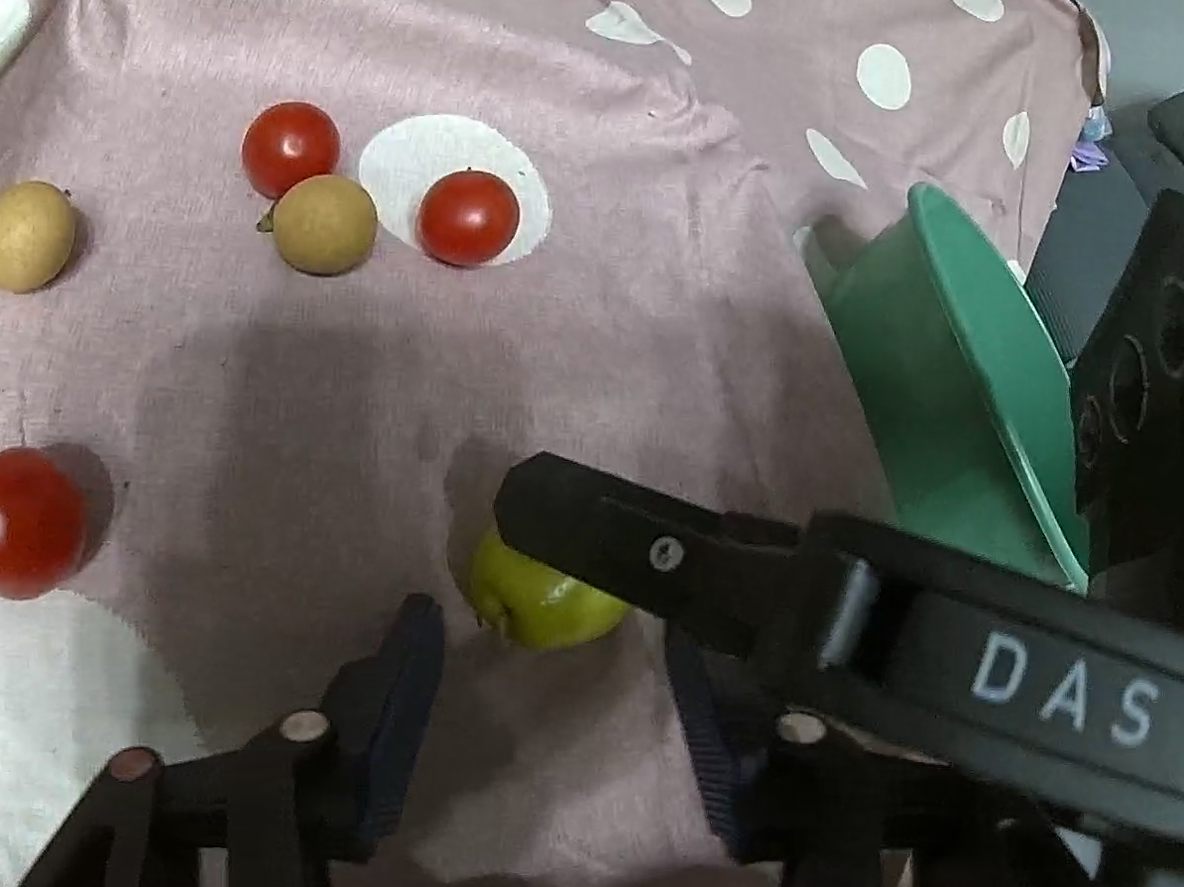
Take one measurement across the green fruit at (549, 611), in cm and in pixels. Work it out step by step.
Real size ~ 2.8 cm
Edge pixels: (472, 567), (596, 638)
Size in the image = sqrt((596 - 472)**2 + (638 - 567)**2) = 143 px
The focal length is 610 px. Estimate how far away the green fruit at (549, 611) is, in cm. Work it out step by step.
Distance from the camera = focal length * real size / size in the image = 610 * 2.8 / 143 = 11.9 cm
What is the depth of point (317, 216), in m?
0.126
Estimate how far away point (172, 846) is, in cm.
5.4
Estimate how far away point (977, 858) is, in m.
0.046
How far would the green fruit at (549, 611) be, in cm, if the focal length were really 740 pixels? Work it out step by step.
Distance from the camera = focal length * real size / size in the image = 740 * 2.8 / 143 = 14.5 cm
